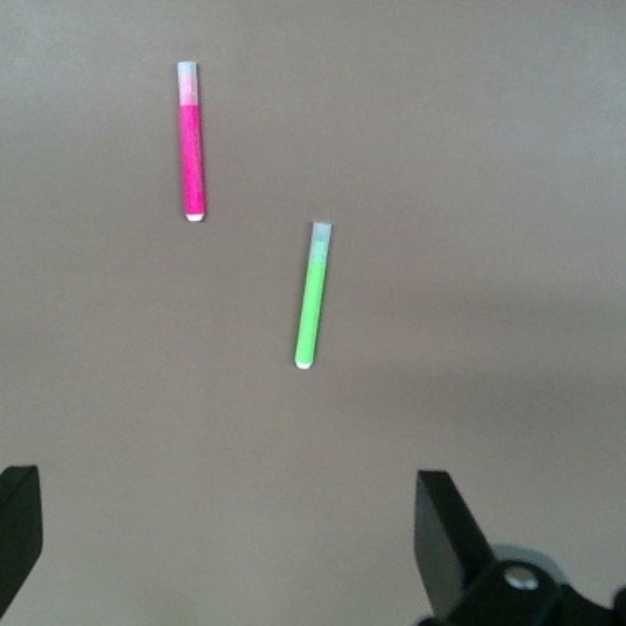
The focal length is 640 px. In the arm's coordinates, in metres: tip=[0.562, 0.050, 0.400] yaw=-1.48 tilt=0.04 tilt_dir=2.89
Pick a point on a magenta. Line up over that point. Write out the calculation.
Magenta: at (188, 140)
Going straight down, the gripper lands at: (267, 251)
Error right in the image: about -0.065 m
Error up in the image: about 0.096 m
Image right, in the arm's axes = (cos(yaw), sin(yaw)) = (cos(-1.48), sin(-1.48)) = (0.091, -0.996)
Image up, in the arm's axes = (-sin(yaw), cos(yaw)) = (0.996, 0.091)
Move = error right * image right + error up * image up = -0.065 * (0.091, -0.996) + 0.096 * (0.996, 0.091) = (0.090, 0.073) m
New position = tip + move = (0.562, 0.050) + (0.090, 0.073) = (0.652, 0.123) m
Distance to move = sqrt(0.090^2 + 0.073^2) = 0.116 m
Lined up to begin with (within 0.02 m)? 0.116 >= 0.02, so no
